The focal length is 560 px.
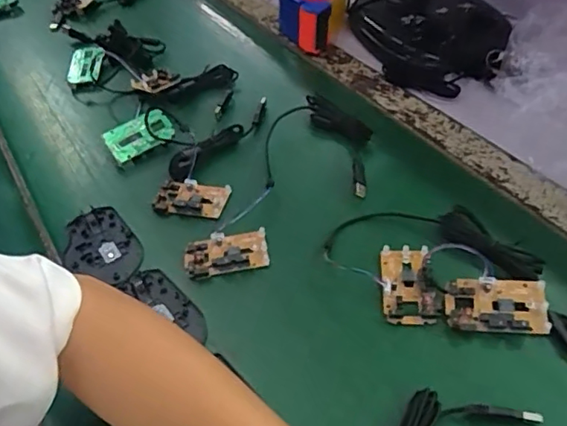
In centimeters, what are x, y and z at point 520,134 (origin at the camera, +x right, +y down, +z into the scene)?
(26.7, -8.8, 62.9)

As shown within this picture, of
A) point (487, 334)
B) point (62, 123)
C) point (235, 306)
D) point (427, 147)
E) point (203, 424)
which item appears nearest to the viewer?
point (203, 424)

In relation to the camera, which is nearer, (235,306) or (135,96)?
(235,306)

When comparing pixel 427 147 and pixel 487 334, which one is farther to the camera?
pixel 427 147

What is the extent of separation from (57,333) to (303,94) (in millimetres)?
462

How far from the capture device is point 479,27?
2.418 ft

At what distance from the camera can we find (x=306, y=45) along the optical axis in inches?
31.83

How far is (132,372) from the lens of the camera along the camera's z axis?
34.0 centimetres

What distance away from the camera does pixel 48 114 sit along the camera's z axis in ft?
2.575

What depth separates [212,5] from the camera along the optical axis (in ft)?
3.325

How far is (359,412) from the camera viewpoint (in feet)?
1.428

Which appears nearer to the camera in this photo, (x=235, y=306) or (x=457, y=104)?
(x=235, y=306)

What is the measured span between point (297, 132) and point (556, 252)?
1.023ft

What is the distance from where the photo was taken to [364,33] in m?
0.814

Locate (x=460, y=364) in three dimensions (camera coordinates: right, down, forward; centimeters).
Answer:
(14.2, 12.1, 44.8)

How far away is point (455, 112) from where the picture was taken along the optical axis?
2.221 feet

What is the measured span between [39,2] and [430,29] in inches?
29.24

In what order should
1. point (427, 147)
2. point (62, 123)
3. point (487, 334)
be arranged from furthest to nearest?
point (62, 123)
point (427, 147)
point (487, 334)

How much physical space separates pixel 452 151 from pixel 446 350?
9.91 inches

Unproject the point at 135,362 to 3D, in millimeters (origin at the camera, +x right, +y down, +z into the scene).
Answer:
(-90, 91, 340)

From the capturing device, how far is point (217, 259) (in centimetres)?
53.2

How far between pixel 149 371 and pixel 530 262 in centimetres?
33.9

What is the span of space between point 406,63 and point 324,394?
0.464 metres
